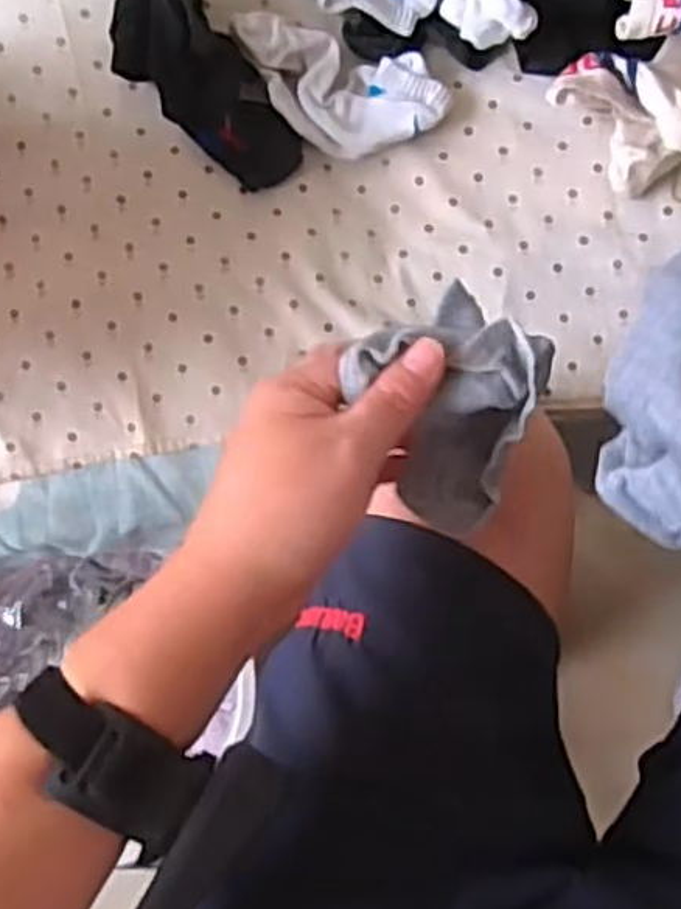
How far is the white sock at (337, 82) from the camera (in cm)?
62.3
